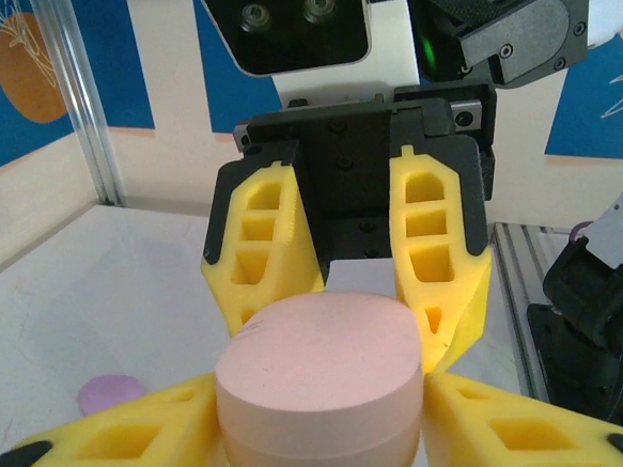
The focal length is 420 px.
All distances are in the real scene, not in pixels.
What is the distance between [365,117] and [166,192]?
2.471 ft

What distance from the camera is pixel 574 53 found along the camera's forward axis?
0.679 feet

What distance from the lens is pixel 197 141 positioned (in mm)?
757

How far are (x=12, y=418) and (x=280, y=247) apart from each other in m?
0.444

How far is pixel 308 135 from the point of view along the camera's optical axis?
0.486 ft

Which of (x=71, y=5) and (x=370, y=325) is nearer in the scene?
(x=370, y=325)

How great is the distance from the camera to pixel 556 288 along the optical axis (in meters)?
0.382

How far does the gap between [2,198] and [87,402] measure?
40.7 cm

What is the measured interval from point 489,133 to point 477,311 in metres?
0.071

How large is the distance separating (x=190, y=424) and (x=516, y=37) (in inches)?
7.99

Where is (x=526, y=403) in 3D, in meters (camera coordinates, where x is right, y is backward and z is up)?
(0.038, -0.073, -0.030)

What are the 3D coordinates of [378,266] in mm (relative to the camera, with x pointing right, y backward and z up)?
(97, -606, -48)

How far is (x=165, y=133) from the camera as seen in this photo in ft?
2.503

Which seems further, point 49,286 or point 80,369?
point 49,286

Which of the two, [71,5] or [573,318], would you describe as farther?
[71,5]

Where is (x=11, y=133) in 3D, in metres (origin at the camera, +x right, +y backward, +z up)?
(-0.454, -0.641, 0.152)

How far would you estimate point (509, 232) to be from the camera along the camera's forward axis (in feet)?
2.207

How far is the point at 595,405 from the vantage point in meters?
0.386

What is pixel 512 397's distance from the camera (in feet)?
0.245

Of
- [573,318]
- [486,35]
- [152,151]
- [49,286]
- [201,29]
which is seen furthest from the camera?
[152,151]

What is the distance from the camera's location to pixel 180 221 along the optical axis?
730mm

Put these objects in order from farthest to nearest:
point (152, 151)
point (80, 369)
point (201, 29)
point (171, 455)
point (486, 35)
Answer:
point (152, 151), point (201, 29), point (80, 369), point (486, 35), point (171, 455)
